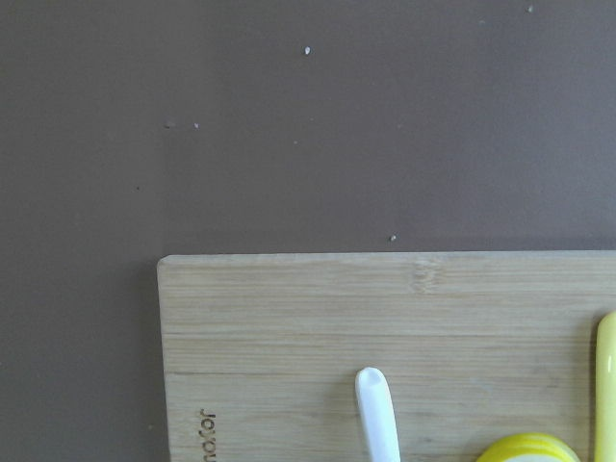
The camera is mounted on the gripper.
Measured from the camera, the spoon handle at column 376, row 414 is 0.23 metres away.
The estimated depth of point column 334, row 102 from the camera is 0.24 metres.
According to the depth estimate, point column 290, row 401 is 0.24 metres from the camera.
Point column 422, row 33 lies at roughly 0.23 metres from the camera.
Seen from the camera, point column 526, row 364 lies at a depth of 0.23 metres.
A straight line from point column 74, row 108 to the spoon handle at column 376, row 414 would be 0.23 metres long.
